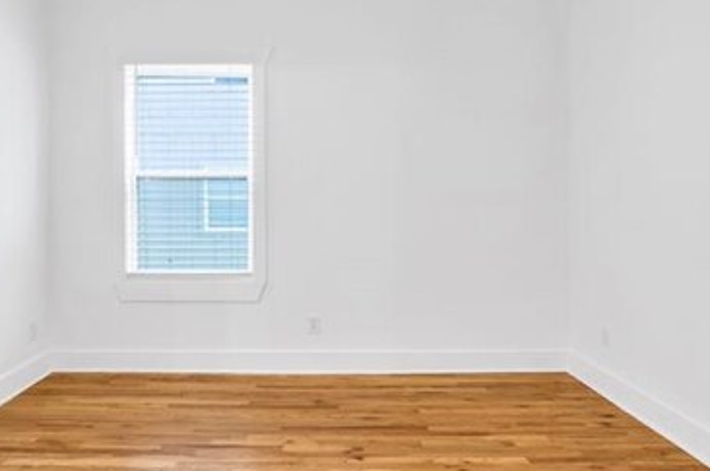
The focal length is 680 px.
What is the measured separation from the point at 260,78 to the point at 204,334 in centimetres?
185

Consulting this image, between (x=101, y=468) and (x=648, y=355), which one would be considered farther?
(x=648, y=355)

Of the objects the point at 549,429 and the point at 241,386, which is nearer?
the point at 549,429

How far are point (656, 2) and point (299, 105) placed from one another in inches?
88.1

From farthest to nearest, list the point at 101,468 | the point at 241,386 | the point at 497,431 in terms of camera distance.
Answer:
1. the point at 241,386
2. the point at 497,431
3. the point at 101,468

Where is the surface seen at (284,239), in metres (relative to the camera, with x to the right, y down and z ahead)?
(-0.51, 0.02, 4.75)

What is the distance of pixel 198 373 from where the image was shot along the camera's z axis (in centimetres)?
467

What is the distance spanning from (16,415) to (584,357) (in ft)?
11.6

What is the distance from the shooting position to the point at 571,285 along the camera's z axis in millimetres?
4868

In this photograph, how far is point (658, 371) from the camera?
373 cm

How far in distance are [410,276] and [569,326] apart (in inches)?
45.3

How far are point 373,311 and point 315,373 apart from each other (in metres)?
0.60

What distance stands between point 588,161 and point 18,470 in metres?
3.75

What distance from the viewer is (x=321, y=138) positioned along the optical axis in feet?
15.5

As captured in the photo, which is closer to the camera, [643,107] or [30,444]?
[30,444]

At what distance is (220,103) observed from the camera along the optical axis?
15.5 feet

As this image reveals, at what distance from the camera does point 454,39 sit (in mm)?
4791

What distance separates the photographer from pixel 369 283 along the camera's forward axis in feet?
15.8

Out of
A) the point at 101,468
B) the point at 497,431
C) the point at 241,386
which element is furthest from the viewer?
the point at 241,386

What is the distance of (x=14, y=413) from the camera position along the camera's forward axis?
12.1 ft

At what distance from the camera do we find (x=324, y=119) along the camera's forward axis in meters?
4.73

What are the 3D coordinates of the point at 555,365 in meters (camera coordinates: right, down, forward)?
(1.38, 0.90, 4.91)

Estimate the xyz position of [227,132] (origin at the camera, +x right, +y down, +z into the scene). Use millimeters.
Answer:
(-914, -736, 4736)
